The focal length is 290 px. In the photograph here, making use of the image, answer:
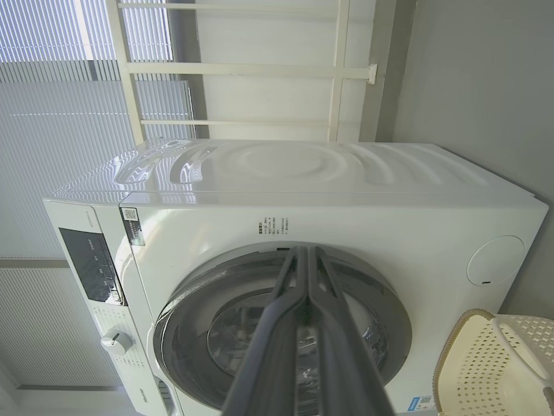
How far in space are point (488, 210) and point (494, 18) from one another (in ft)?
1.474

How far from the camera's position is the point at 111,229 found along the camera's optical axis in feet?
1.439

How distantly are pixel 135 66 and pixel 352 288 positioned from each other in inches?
41.53

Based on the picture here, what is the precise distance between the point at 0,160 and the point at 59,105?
1.416ft

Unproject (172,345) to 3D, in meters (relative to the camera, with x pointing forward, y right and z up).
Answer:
(0.487, -0.175, -0.231)

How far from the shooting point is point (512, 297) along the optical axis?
492 millimetres

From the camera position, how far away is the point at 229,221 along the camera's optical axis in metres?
0.423

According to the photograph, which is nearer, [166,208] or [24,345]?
[166,208]

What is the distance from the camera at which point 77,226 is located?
44.2 centimetres

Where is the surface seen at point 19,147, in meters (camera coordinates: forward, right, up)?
(1.313, -1.157, 0.271)

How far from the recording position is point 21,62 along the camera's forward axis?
116.4cm

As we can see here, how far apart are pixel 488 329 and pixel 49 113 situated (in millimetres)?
1672

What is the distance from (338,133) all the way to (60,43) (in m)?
1.159

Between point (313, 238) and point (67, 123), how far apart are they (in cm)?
133.5

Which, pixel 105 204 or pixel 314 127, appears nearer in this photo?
pixel 105 204

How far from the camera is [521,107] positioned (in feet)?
1.573

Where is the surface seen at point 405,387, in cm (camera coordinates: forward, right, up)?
(60.7, 29.0, -40.4)

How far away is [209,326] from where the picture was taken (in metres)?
0.510

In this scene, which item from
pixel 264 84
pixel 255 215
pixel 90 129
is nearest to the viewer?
pixel 255 215

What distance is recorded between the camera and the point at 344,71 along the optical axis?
1000 mm

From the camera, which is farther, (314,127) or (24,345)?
(24,345)

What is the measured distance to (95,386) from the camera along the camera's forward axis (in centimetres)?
202.4

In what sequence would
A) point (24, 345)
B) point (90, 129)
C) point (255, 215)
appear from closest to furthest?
1. point (255, 215)
2. point (90, 129)
3. point (24, 345)
